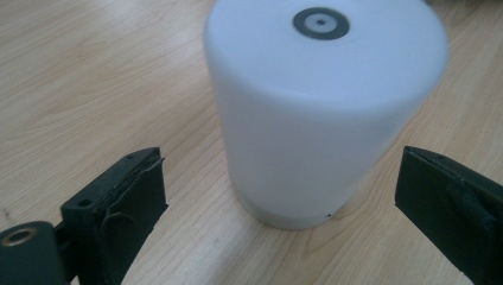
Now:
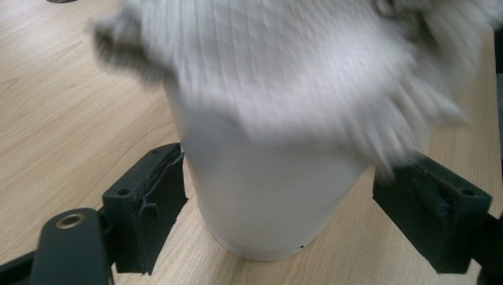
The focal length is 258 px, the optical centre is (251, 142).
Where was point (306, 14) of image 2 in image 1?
out of view
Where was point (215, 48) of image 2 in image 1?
out of view
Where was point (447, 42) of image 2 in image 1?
out of view
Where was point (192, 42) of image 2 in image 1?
out of view
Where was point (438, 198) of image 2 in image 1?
on the gripper
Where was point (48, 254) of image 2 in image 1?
on the gripper
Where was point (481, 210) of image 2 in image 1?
on the gripper
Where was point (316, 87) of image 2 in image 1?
out of view
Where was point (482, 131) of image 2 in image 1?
out of view
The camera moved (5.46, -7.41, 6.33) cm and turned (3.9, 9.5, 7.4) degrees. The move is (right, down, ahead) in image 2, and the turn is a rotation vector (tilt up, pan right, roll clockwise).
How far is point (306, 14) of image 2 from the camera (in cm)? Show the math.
In image 1: out of view, so can't triangulate
Depth ≈ 6.5 cm
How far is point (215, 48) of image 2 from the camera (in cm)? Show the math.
In image 1: out of view, so can't triangulate
Depth ≈ 6.2 cm
